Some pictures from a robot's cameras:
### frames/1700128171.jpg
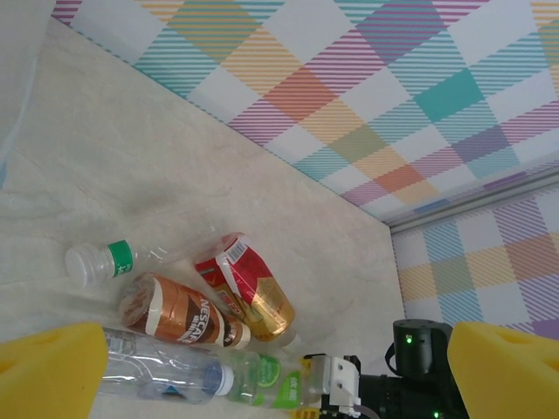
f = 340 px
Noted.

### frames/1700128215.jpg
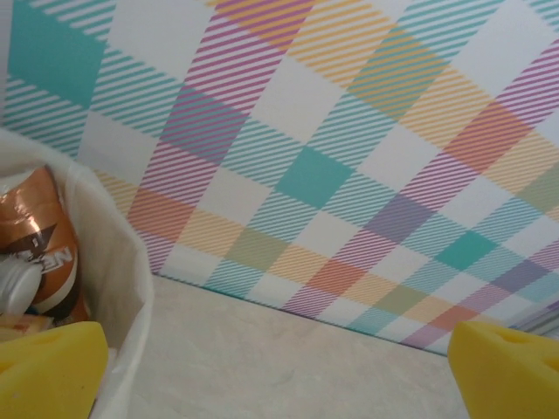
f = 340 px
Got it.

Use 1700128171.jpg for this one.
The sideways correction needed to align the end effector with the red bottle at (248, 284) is 32 millimeters left.
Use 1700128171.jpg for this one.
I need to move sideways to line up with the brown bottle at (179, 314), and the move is 95 millimeters left.
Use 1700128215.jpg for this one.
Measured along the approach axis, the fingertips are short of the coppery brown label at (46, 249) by 146 millimeters.
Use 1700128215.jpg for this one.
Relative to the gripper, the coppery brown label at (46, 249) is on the left.
